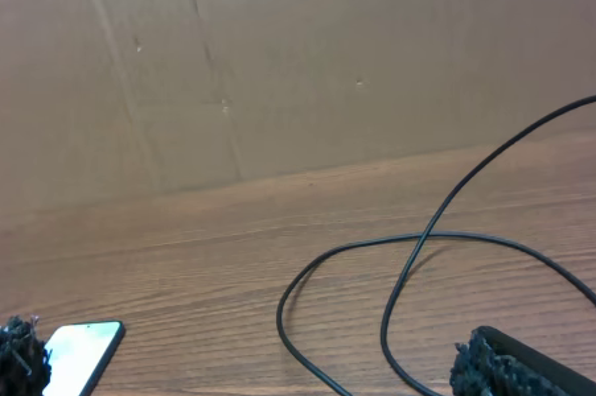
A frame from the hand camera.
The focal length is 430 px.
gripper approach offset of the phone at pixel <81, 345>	0.221 m.
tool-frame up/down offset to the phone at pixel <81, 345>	0.219 m down.
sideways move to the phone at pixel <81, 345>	0.165 m left.
